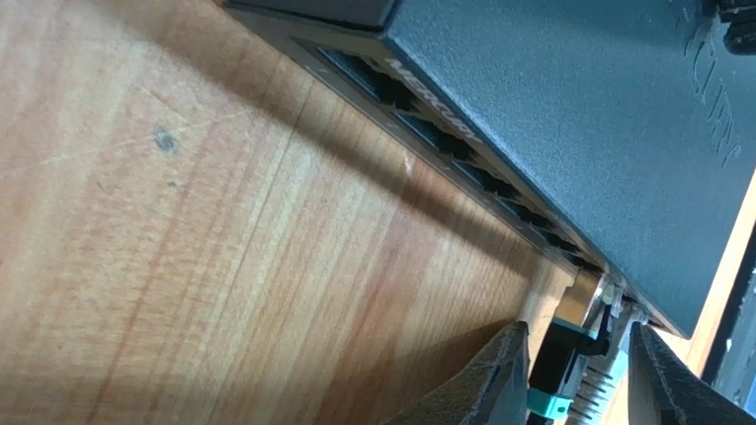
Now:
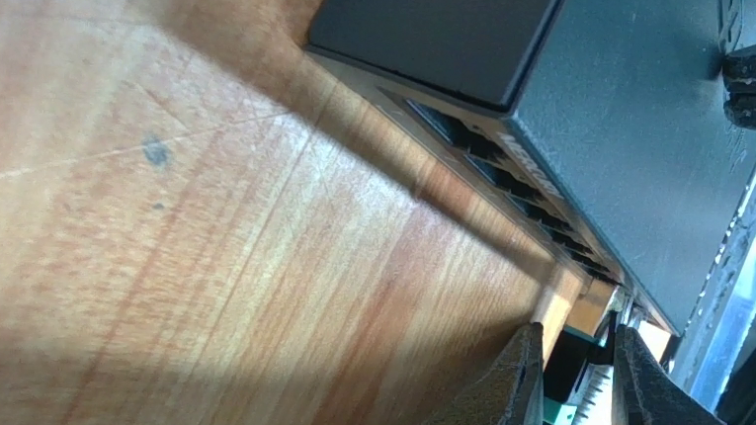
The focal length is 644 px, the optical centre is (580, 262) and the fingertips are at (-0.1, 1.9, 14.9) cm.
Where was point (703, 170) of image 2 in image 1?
[682, 124]
